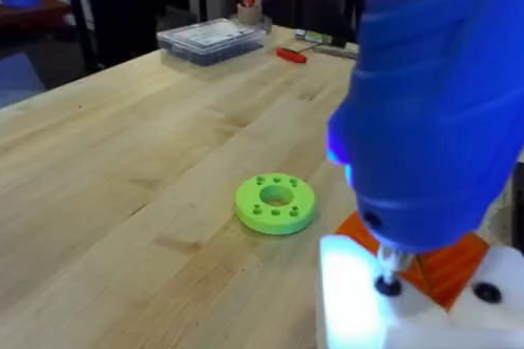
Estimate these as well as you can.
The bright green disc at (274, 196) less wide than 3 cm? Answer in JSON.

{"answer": false}

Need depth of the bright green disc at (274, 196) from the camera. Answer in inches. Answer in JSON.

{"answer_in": 17}

